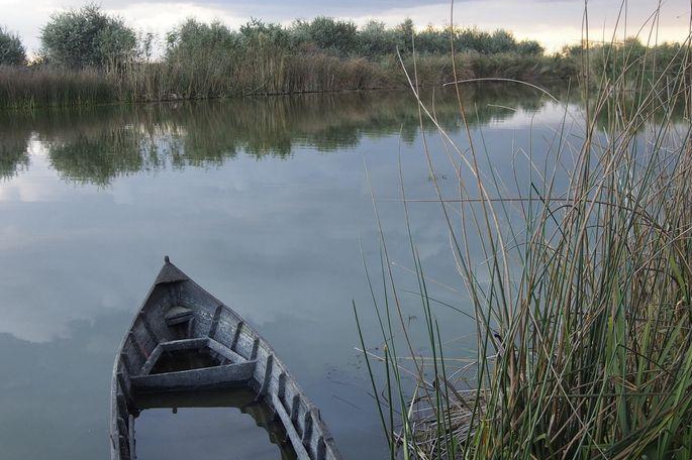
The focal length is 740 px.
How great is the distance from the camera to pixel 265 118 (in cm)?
1699

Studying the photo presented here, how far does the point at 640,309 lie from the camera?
197cm

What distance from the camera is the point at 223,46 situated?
23076mm

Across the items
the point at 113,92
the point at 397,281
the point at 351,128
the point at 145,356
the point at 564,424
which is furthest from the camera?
the point at 113,92

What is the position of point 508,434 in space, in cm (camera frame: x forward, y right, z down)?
(162, 36, 45)

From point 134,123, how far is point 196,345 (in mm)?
12786

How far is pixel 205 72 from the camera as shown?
70.8 feet

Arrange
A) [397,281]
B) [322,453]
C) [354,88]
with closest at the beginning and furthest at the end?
[322,453]
[397,281]
[354,88]

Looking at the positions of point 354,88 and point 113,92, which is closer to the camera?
point 113,92

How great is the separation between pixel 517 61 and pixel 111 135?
763 inches

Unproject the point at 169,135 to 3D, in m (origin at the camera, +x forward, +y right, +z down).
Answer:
(14.60, -3.45, -1.84)

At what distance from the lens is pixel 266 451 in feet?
11.3

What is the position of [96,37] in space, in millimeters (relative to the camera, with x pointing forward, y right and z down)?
(26056, -8671, -6692)

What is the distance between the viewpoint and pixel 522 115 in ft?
56.3

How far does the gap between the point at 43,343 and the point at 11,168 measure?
24.2ft

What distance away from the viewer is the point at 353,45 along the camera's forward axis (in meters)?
33.4

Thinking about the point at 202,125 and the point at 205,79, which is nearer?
the point at 202,125

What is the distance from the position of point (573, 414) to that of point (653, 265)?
1.98 ft

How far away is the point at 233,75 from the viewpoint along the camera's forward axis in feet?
72.1

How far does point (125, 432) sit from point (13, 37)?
85.6 feet

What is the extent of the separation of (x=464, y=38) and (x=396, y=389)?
112 feet

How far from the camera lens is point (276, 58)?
2303 centimetres
